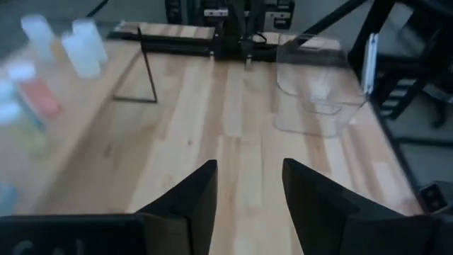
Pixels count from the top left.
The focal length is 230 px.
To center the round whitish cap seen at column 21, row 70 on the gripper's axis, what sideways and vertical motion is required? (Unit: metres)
To line the gripper up with the round whitish cap seen at column 21, row 70 in its own frame, it should move 0.251 m to the left and 0.031 m up.
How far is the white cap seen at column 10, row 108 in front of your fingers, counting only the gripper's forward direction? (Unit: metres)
The approach-axis offset between the TCP and the white cap seen at column 10, row 108 is 0.144 m.
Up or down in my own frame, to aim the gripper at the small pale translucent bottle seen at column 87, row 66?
In the gripper's frame, pointing straight at the small pale translucent bottle seen at column 87, row 66 requires the gripper to move up.
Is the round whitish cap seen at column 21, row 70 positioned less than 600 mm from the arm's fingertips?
Yes
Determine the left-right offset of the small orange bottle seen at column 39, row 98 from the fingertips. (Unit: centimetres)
The off-center distance of the small orange bottle seen at column 39, row 98 from the gripper centerline is 25.5 cm to the left.
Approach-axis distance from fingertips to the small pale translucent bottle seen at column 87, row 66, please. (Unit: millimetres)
In the gripper's forward direction, the gap from the tips to the small pale translucent bottle seen at column 87, row 66 measures 260 mm.
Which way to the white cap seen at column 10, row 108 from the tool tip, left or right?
Aligning the TCP with the white cap seen at column 10, row 108 requires a shift to the left.
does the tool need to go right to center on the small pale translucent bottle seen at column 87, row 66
No
